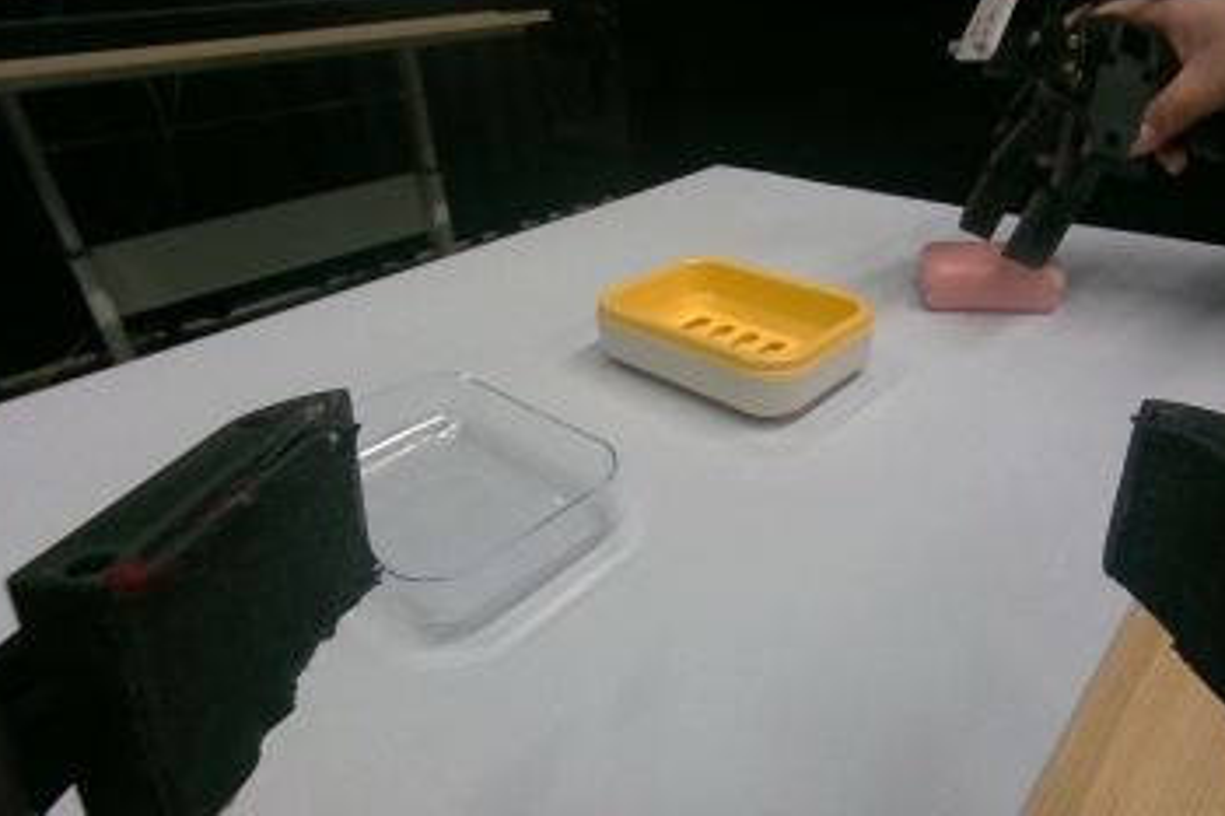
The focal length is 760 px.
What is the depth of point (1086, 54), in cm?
39.3
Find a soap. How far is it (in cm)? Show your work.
Position in the image: (971, 281)
Edge pixels: (918, 274), (1061, 280)
Size in the image = sqrt((1061 - 918)**2 + (280 - 274)**2) = 143 px
Physical size ~ 7.9 cm
Distance = focal length * physical size / size in the image = 760 * 7.9 / 143 = 42.0 cm
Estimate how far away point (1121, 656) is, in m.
0.234
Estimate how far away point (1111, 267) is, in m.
0.506
